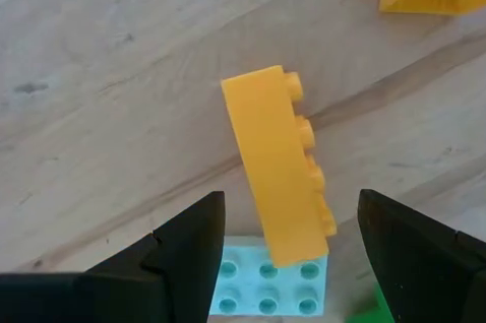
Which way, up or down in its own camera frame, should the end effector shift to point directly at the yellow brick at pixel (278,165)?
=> Up
